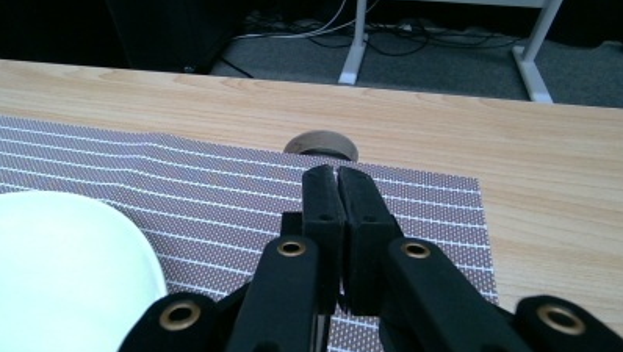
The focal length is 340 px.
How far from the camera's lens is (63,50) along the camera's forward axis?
1.230 metres

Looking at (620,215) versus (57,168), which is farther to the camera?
(57,168)

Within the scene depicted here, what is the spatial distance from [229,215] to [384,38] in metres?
1.678

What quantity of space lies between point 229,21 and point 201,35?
0.288m

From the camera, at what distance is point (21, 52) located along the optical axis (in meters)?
1.125

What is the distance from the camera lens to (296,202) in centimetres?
20.3

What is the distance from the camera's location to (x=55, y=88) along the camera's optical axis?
11.74 inches

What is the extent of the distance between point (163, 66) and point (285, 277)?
1.523 metres

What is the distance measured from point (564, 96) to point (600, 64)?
0.341m

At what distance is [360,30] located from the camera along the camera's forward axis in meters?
1.504

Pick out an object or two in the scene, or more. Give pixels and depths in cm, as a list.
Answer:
- plate [44, 266]: 17.1 cm
- small round brown disc [321, 144]: 23.8 cm

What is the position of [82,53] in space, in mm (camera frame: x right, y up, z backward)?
(-861, 459, -1243)

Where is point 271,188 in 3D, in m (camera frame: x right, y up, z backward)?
(-0.025, -0.008, -0.211)

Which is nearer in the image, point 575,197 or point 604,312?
point 604,312

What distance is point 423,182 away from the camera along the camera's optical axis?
211mm

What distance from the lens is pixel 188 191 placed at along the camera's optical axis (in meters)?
0.210

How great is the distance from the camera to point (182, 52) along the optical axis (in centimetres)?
135.0

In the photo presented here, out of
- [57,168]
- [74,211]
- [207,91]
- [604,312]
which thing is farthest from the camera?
[207,91]
